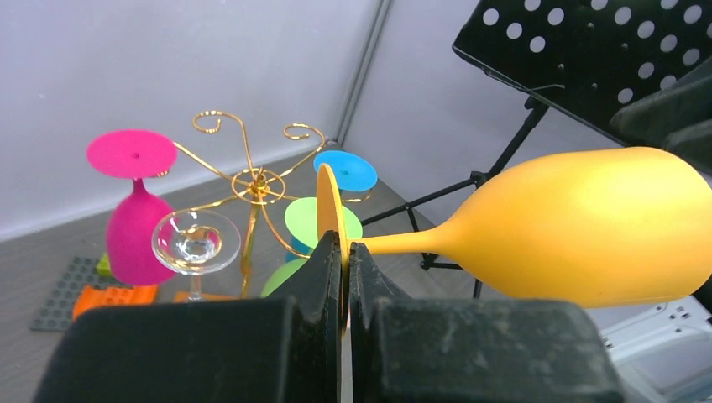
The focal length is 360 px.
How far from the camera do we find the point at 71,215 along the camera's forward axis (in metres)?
0.66

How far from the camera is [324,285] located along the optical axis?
0.09 metres

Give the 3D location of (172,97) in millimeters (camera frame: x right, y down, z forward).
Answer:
(-344, -196, 675)

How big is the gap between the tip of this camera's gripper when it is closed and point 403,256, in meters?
0.71

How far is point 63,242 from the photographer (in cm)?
61.6

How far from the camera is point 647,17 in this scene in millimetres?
511

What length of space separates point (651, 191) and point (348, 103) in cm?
98.5

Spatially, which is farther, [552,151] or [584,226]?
[552,151]

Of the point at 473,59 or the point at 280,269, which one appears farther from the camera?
the point at 473,59

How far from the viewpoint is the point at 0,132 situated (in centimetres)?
51.8

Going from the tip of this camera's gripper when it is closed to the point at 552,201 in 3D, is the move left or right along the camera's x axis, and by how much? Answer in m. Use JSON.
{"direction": "right", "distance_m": 0.086}

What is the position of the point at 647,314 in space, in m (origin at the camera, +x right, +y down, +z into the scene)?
(0.425, 0.163, 0.522)

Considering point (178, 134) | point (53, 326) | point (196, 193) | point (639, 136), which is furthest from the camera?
point (196, 193)

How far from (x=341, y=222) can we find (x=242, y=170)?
82.2 centimetres

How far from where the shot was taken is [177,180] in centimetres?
79.4

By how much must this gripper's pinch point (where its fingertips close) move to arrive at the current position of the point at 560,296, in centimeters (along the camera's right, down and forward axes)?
(9.3, 2.3, 0.9)

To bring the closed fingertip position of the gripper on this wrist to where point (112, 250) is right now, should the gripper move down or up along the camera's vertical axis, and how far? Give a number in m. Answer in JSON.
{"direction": "down", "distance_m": 0.035}

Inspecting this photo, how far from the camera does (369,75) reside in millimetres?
1019

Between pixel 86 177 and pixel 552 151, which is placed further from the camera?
pixel 552 151

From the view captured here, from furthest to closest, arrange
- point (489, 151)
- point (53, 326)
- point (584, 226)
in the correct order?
point (489, 151)
point (53, 326)
point (584, 226)

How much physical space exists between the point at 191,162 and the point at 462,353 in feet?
2.81

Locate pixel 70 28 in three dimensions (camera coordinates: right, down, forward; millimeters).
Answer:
(-402, -244, 504)

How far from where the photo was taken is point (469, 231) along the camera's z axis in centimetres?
16.3

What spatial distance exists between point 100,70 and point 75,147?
0.14 metres

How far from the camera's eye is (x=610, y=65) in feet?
1.84

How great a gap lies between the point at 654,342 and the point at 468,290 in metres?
0.36

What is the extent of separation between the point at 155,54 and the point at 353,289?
2.214 ft
